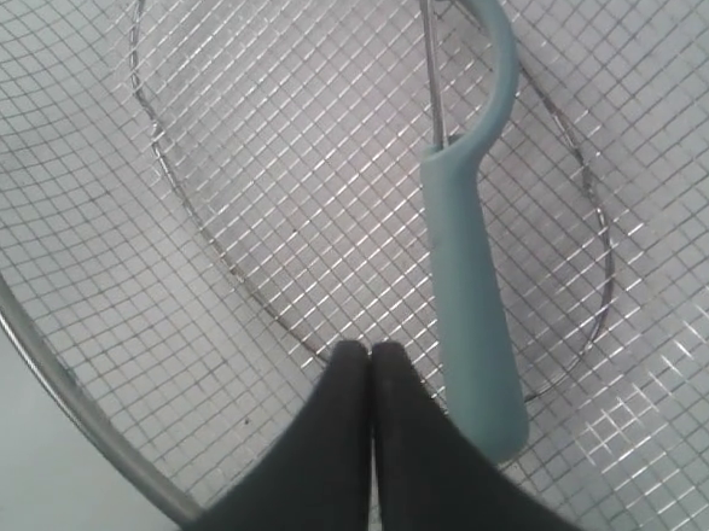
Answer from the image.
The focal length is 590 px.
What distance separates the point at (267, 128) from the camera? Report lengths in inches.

9.1 inches

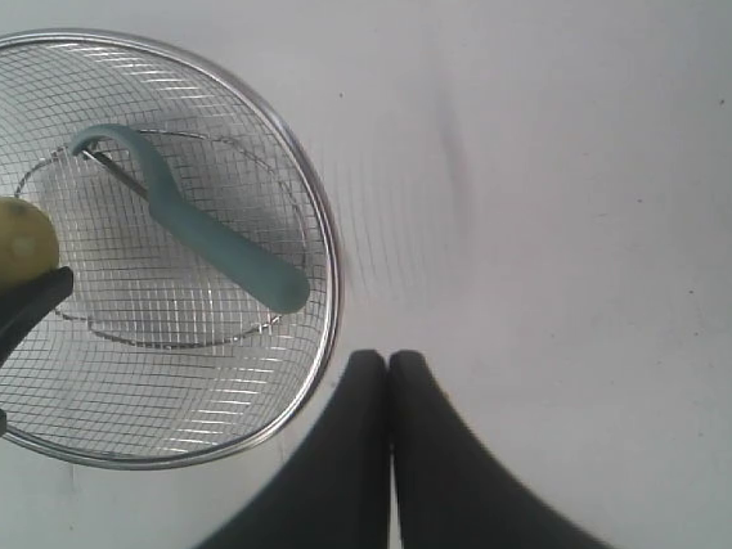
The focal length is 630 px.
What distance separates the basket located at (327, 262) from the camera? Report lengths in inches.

9.9 inches

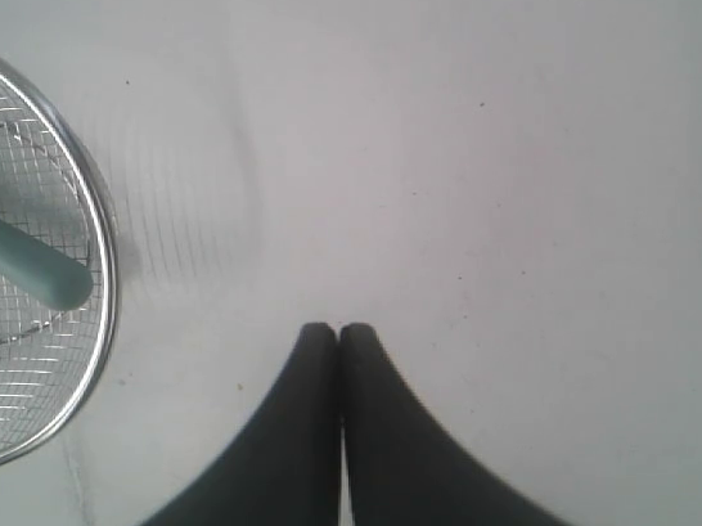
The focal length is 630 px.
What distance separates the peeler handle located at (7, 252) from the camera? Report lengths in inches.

11.3 inches

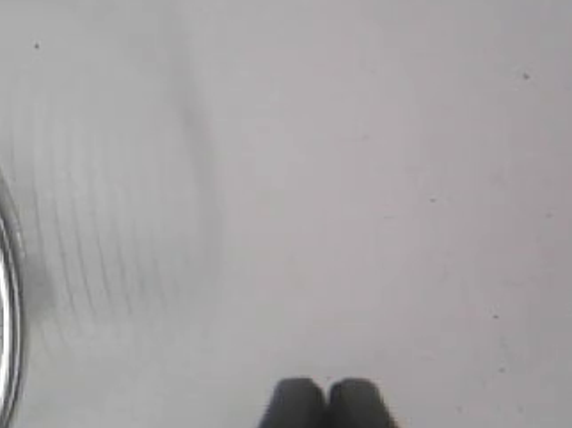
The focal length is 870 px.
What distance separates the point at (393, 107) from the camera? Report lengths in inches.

10.6 inches

